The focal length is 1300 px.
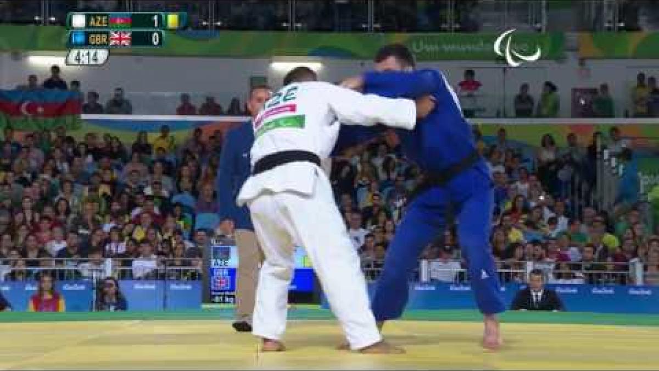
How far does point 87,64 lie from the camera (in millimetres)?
20891

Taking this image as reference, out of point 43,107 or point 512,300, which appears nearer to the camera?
point 512,300

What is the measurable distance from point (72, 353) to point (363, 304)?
151cm

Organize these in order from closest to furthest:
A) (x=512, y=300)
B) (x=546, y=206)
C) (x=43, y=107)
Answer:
1. (x=512, y=300)
2. (x=546, y=206)
3. (x=43, y=107)

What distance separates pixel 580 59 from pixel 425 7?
10.6ft

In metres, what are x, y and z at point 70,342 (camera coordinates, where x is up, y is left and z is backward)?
(-0.93, 1.55, -7.76)

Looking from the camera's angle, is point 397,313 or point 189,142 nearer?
point 397,313

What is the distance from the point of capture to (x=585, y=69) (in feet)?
84.2

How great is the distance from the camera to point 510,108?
955 inches

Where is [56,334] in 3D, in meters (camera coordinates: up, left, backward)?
(-0.98, 1.79, -8.50)

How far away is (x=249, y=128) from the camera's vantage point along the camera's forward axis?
879 cm

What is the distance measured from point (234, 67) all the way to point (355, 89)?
1943cm

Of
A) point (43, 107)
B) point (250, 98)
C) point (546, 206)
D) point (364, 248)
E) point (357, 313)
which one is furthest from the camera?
point (43, 107)

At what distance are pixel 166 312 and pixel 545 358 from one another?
555 cm

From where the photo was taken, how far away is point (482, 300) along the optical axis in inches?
284

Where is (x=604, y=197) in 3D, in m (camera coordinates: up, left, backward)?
(-0.21, -4.77, -22.55)

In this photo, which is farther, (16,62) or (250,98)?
(16,62)

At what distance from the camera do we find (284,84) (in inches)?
289

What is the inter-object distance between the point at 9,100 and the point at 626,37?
38.3ft

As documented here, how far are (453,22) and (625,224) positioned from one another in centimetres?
673

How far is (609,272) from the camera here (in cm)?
1565

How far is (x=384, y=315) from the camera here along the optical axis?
7395mm

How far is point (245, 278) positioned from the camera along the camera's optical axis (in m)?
8.83
